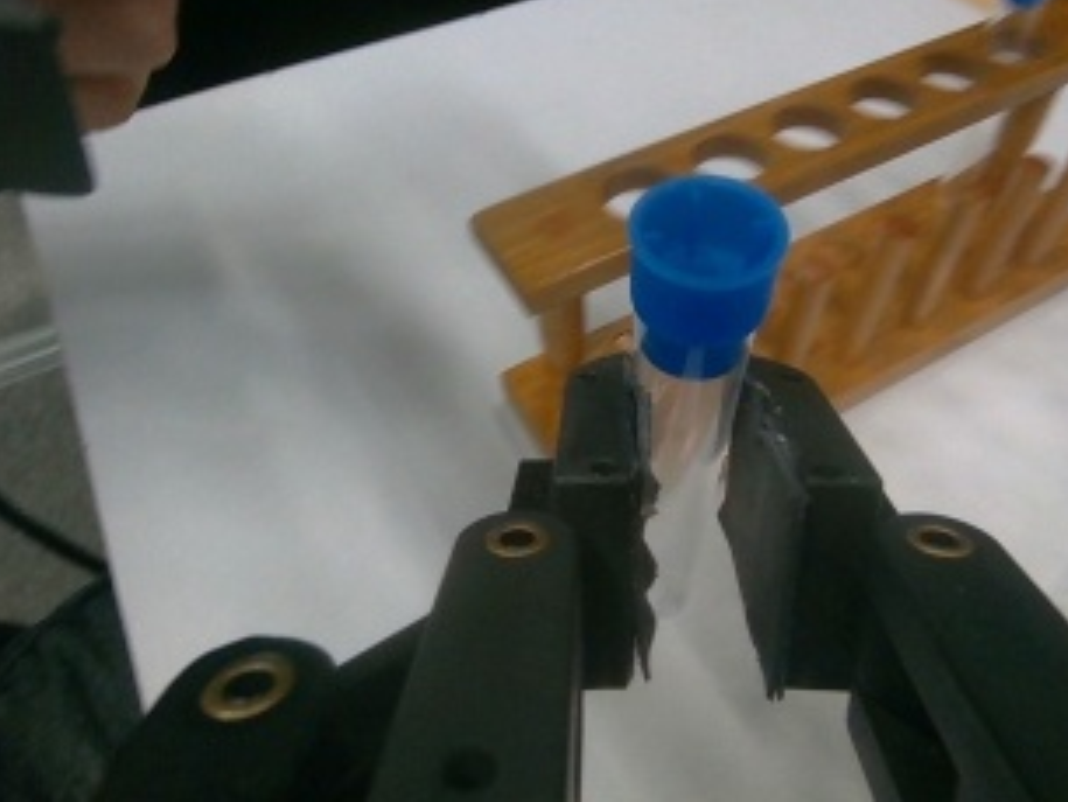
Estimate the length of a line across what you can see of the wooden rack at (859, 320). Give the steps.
Actual size ≈ 10.0 cm
Edges: (781, 99), (886, 382)
Size in the image = √((886 − 781)² + (382 − 99)²) = 302 px
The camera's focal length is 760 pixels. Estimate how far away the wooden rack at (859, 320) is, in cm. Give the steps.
Depth = focal length × actual size ÷ size in the image = 760 × 10.0 ÷ 302 = 25.2 cm
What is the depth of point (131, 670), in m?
0.277
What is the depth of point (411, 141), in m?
0.372
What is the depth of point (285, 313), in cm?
30.0
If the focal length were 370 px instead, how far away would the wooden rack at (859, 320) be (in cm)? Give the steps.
Depth = focal length × actual size ÷ size in the image = 370 × 10.0 ÷ 302 = 12.3 cm
